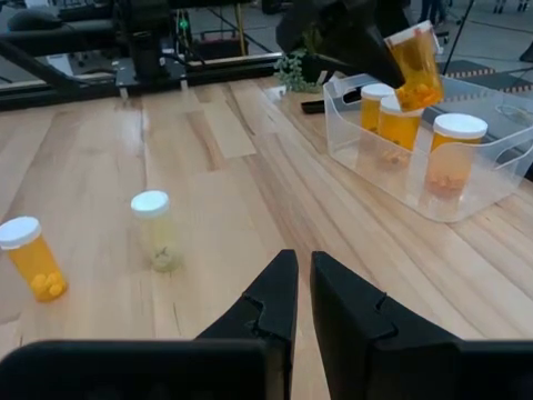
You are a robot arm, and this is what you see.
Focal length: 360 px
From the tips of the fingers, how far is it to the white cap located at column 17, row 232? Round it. ~22 cm.
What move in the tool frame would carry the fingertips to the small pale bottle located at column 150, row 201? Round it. Left: 10 cm, down: 4 cm and forward: 15 cm.
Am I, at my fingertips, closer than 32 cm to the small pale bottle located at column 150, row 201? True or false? True.
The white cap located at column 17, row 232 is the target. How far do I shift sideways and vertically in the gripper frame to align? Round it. Left: 18 cm and down: 5 cm.
